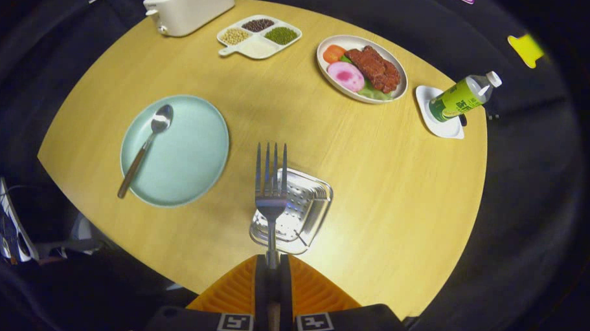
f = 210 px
**Question:** the depth at the spoon at column 145, row 149?
**Answer:** 30.5 cm.

**Question:** Is the plate at column 186, row 160 less than 20 cm out from the lens? (Y/N)
**Answer:** N.

**Question:** Estimate the real-world distance between the plate at column 186, row 160 and the spoon at column 145, row 149.
**Answer:** 8.7 cm.

**Question:** how far away is the spot at pixel column 125, row 117 from the camera in this shot
**Answer:** 32.3 cm.

**Question:** depth from camera for the spot at pixel column 306, row 223
**Answer:** 31.0 cm.

**Question:** How much distance lies between the spot at pixel column 421, row 253 and the spot at pixel column 125, row 117, point to point?
**Answer:** 67.2 cm.

